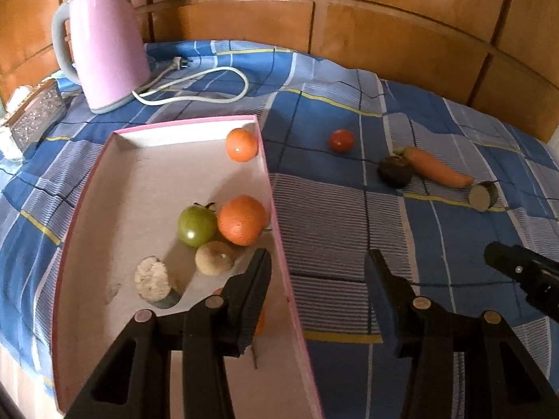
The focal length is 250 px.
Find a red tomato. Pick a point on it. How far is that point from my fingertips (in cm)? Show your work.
Where the fingertips would meet: at (315, 253), depth ~ 13.1 cm
Red tomato: at (342, 140), depth ~ 28.5 cm
Ahead = object depth - fingertip depth = 28.5 - 13.1 = 15.4 cm
Right of the fingertips ~ 3.1 cm
Down from the fingertips ~ -9.1 cm
Straight-line distance = sqrt(ahead**2 + right**2 + down**2) = sqrt(15.4**2 + 3.1**2 + (-9.1)**2) = 18.2 cm
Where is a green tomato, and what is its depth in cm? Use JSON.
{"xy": [197, 228], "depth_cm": 16.3}
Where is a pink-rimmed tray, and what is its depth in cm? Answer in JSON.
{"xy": [281, 251], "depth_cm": 16.1}
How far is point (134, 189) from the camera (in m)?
0.204
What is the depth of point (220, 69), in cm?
40.5
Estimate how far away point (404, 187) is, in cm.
26.9
